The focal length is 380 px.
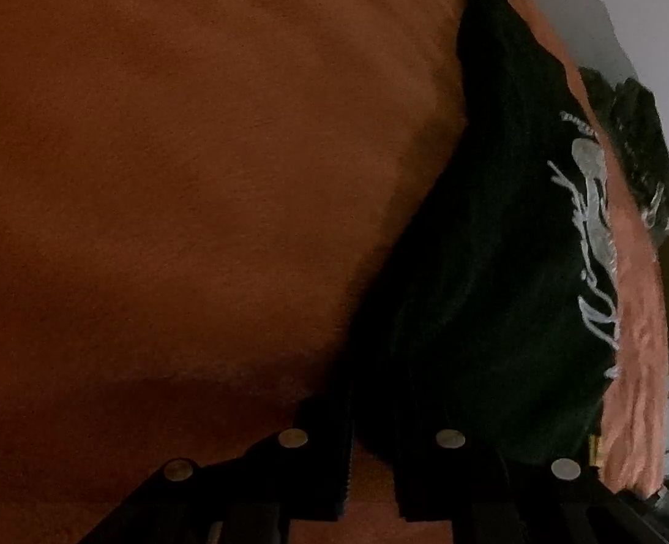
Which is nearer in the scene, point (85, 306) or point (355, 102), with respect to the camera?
point (85, 306)

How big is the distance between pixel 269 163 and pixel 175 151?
0.033 metres

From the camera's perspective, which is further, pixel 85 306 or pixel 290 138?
pixel 290 138

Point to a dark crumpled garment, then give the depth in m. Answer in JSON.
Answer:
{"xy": [636, 138], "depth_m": 0.681}

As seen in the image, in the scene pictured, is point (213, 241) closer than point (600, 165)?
Yes

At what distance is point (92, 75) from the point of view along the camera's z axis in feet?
0.283

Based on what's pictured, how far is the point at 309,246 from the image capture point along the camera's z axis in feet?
0.417

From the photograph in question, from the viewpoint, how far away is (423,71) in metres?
0.203

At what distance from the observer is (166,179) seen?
100 millimetres

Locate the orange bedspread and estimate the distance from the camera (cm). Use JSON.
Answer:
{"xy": [159, 157], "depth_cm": 9.9}

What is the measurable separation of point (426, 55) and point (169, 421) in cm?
24.0

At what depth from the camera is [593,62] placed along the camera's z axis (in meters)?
0.843

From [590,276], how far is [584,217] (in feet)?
0.165

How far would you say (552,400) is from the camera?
6.85 inches

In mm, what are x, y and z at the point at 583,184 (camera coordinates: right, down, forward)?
(210, -74, 264)

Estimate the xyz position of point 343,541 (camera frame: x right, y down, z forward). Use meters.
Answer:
(0.000, 0.093, 0.106)

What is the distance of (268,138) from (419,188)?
7.9 centimetres

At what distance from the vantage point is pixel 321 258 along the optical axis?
12.9 cm

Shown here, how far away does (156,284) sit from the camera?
9.3 cm
